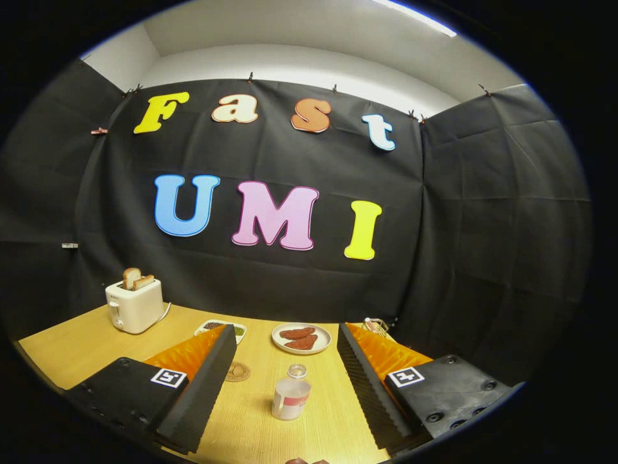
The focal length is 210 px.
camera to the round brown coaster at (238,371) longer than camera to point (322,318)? no
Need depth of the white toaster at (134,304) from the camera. 41.4 centimetres
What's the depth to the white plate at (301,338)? 60.9 centimetres
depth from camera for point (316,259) 88.7 centimetres
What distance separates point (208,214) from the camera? 80.3 centimetres
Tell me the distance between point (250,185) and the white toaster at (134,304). 67.9 centimetres
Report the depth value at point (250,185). 84.2 centimetres
